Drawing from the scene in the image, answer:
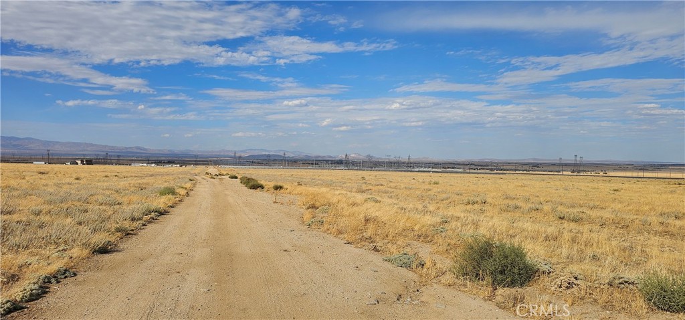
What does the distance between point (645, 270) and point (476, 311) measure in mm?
5128

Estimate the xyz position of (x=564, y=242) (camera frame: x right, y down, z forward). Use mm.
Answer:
(6876, 2541, 13195)

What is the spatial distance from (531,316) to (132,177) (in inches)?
2156

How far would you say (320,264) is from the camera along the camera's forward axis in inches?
378

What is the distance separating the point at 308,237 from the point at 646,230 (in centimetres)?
1474

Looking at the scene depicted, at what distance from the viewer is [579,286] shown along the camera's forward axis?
775 cm

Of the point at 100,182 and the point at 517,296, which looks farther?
the point at 100,182

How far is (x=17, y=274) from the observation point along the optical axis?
25.9 feet

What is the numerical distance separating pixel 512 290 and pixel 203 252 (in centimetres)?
712

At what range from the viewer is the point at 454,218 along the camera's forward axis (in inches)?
711

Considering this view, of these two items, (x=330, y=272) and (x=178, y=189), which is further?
(x=178, y=189)

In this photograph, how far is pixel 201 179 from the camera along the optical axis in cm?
5809

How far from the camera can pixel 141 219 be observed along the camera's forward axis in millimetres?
16125

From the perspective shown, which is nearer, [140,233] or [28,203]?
[140,233]

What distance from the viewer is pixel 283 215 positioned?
18.9m

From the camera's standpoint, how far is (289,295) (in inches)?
284

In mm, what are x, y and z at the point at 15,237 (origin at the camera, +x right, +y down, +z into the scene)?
(-8404, 1983, 10922)

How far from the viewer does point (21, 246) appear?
10156mm

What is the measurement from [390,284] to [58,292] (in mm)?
5834

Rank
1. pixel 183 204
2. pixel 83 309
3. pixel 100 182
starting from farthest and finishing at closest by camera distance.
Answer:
pixel 100 182 → pixel 183 204 → pixel 83 309

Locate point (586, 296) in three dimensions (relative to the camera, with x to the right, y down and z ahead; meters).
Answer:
(4.26, 2.37, 7.41)

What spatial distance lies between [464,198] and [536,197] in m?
6.46

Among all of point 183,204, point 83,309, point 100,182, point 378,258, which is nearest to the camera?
point 83,309
